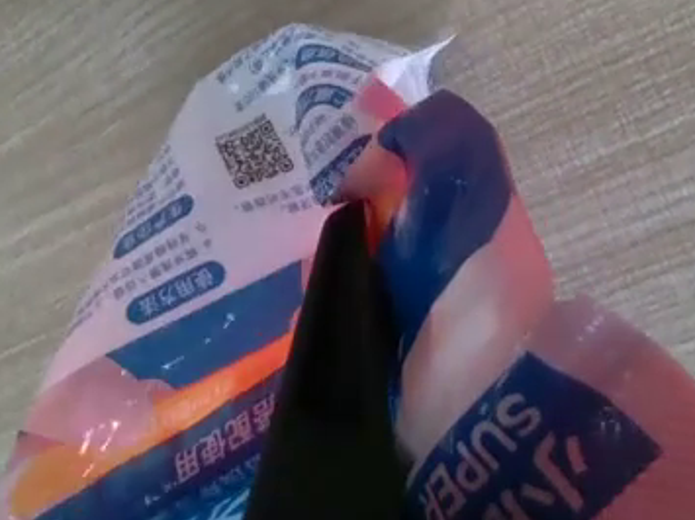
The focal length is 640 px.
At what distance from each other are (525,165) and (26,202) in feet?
0.56

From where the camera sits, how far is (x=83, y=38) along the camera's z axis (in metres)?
0.20

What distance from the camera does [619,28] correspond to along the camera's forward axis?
171mm

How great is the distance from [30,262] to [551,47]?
0.634 feet

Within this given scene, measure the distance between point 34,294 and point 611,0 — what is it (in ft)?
0.71

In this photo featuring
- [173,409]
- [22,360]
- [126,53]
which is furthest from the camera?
[22,360]

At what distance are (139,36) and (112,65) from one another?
0.045 feet

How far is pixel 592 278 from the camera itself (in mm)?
199

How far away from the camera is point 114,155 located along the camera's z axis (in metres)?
0.21

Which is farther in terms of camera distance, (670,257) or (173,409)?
(670,257)

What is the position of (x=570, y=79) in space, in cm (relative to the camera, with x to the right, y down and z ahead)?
(6.1, -5.0, 17.8)

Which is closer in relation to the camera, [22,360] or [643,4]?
[643,4]

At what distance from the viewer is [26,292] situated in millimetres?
241

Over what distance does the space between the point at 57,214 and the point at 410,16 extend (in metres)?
0.14

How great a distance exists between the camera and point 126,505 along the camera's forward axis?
0.11m

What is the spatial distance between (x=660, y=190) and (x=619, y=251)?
21 millimetres

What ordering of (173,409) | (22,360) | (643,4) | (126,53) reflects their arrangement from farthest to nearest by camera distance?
1. (22,360)
2. (126,53)
3. (643,4)
4. (173,409)

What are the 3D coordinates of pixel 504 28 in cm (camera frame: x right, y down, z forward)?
(4.3, -6.3, 17.6)

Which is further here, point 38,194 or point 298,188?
point 38,194

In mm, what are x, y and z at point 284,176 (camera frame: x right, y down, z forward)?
(-12, -16, 127)

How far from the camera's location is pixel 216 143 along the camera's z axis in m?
0.14

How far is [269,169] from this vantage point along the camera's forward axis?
128 millimetres

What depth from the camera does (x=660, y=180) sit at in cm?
18.4
